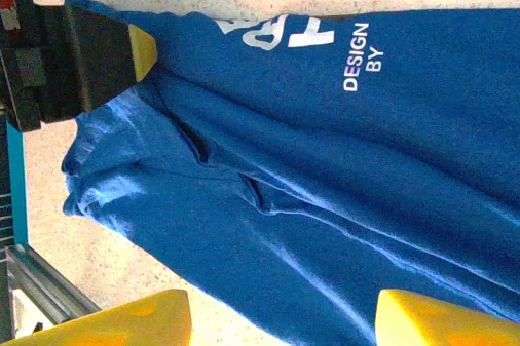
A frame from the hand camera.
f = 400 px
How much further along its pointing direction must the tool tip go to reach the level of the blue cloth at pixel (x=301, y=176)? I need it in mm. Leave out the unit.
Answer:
125
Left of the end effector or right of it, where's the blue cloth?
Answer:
right
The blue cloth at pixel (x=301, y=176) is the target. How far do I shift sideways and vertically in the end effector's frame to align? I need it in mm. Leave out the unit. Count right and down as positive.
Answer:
(11, 33)
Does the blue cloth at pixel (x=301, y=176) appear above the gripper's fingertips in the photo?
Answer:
yes
